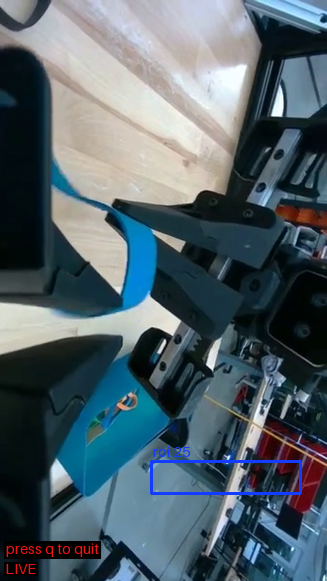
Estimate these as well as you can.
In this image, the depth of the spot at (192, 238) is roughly 13.7 cm.
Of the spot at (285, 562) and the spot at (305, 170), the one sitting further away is the spot at (285, 562).
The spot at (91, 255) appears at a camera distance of 32.9 cm.
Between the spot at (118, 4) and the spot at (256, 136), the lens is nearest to the spot at (256, 136).
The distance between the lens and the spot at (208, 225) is 13.8 cm.
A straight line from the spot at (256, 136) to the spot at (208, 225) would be 8.7 cm long.
